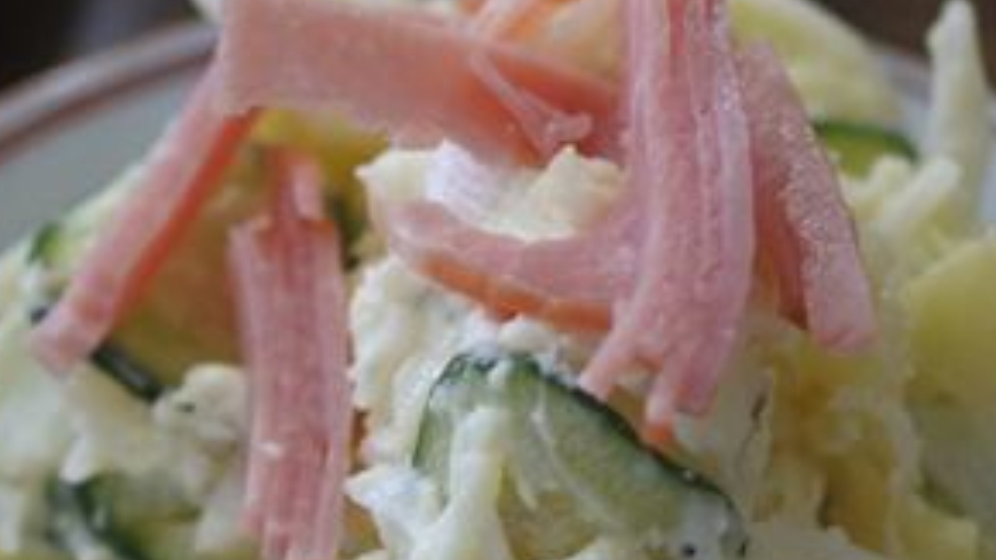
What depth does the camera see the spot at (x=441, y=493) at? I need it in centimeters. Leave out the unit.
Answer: 30.8
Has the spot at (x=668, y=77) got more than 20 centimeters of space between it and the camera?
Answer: yes
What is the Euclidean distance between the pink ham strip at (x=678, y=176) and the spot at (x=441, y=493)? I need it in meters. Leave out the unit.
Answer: 0.036
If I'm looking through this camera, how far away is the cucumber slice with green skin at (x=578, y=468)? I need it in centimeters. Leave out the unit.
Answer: 30.1
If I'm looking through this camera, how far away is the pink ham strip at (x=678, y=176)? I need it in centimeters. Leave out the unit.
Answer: 30.7
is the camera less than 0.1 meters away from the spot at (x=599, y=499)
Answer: no
